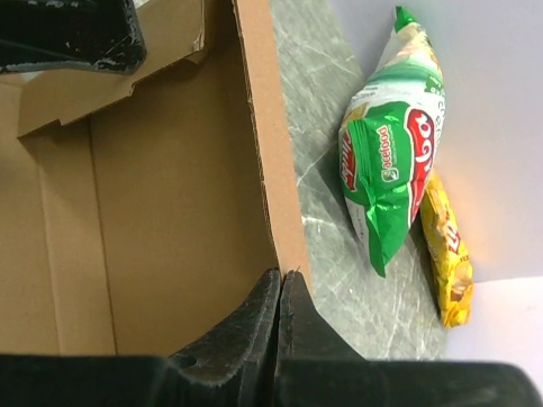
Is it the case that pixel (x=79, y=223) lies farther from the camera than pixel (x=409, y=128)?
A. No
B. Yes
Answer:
A.
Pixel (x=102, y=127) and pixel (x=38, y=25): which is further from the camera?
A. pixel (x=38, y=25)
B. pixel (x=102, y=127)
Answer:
B.
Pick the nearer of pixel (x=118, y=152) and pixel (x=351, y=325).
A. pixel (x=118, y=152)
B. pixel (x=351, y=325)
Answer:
A.
